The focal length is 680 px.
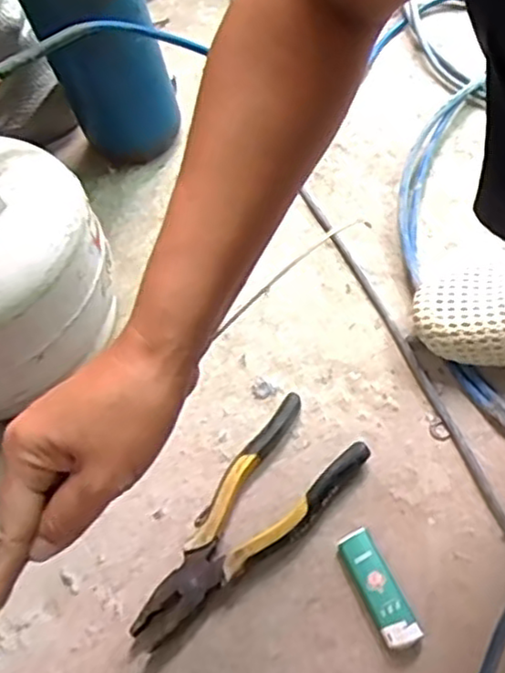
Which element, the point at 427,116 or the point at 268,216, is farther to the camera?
the point at 427,116

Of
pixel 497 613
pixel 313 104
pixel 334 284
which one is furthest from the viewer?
pixel 334 284

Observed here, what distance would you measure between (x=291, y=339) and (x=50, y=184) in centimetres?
23.6

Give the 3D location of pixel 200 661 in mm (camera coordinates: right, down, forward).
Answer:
(-31, 215, 507)

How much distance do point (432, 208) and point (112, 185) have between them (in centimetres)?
34.1

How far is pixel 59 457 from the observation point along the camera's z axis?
354 mm

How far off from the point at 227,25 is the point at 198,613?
1.286 feet

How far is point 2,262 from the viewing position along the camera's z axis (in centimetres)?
48.9

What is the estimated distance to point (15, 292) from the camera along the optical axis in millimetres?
492

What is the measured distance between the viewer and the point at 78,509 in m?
0.36

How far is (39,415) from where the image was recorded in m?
0.36

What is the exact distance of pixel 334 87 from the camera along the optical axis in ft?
1.13

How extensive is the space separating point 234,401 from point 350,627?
18.9 centimetres

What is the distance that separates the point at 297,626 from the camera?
0.51m

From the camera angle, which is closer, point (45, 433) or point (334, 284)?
point (45, 433)

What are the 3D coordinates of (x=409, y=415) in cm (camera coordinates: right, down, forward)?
(13.1, 6.4, 56.9)

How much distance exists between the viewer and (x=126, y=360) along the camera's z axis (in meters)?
0.34

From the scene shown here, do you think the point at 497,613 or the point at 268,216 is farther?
the point at 497,613

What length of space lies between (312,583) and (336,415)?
0.13m

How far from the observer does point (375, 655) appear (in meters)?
0.49

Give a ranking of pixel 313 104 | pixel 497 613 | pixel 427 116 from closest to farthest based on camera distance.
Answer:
pixel 313 104, pixel 497 613, pixel 427 116

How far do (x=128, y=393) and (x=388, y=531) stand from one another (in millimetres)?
274

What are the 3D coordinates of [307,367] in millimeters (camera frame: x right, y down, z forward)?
(49, 25, 600)
